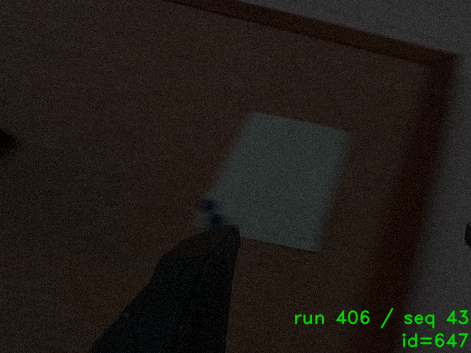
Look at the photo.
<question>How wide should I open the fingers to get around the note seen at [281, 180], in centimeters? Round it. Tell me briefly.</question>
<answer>5cm</answer>
